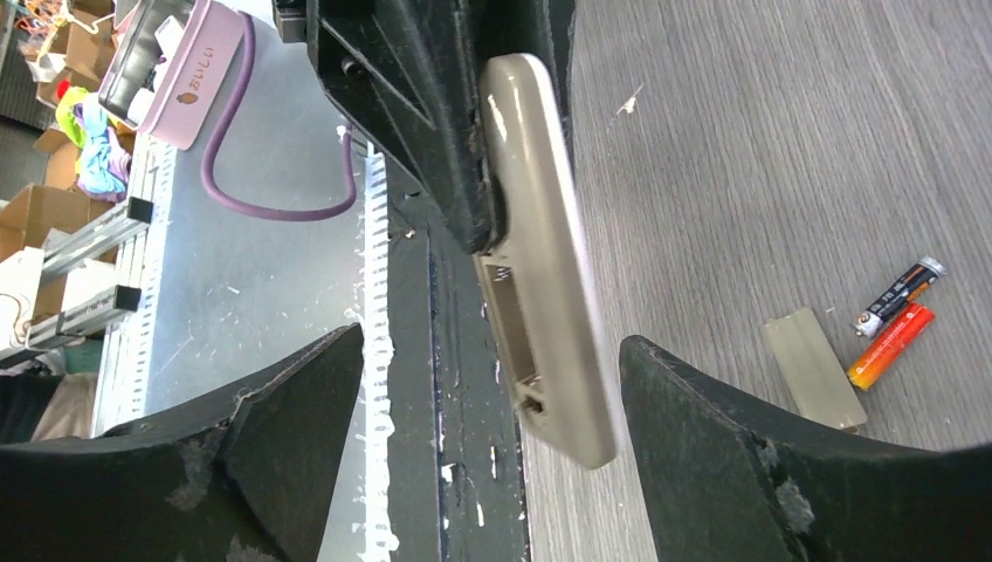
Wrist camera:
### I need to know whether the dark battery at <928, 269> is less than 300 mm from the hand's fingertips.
yes

